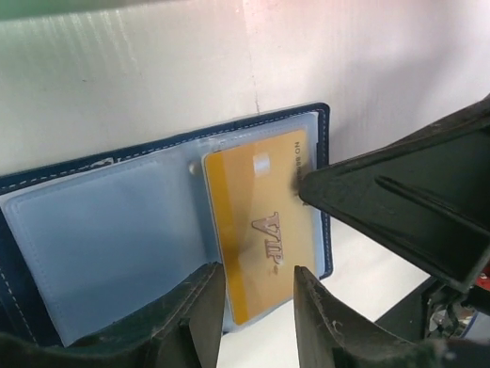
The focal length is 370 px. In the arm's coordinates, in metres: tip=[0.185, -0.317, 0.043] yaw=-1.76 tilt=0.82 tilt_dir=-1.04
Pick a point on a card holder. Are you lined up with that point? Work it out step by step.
Card holder: pixel (64, 287)
Going straight down, the gripper lands at: (220, 245)
Error right in the picture ≈ -0.065 m
Error up in the picture ≈ 0.000 m
Picture right, in the arm's axes = (cos(yaw), sin(yaw)) = (cos(-1.76), sin(-1.76)) = (-0.188, -0.982)
Picture up, in the arm's axes = (-sin(yaw), cos(yaw)) = (0.982, -0.188)
Move = error right × picture right + error up × picture up = -0.065 × (-0.188, -0.982) + 0.000 × (0.982, -0.188) = (0.012, 0.064) m
New position = tip + move = (0.185, -0.317) + (0.012, 0.064) = (0.197, -0.253) m
Distance to move = √(0.012² + 0.064²) = 0.065 m
Lined up (within 0.02 m)? 0.065 ≥ 0.02, so no
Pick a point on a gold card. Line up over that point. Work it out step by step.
Gold card: pixel (265, 226)
Going straight down, the gripper lands at: (220, 245)
Error right in the picture ≈ 0.026 m
Error up in the picture ≈ 0.004 m
Picture right, in the arm's axes = (cos(yaw), sin(yaw)) = (cos(-1.76), sin(-1.76)) = (-0.188, -0.982)
Picture up, in the arm's axes = (-sin(yaw), cos(yaw)) = (0.982, -0.188)
Move = error right × picture right + error up × picture up = 0.026 × (-0.188, -0.982) + 0.004 × (0.982, -0.188) = (-0.001, -0.026) m
New position = tip + move = (0.185, -0.317) + (-0.001, -0.026) = (0.184, -0.343) m
Distance to move = √((-0.001)² + (-0.026)²) = 0.026 m
Lined up already (within 0.02 m)? 0.026 ≥ 0.02, so no
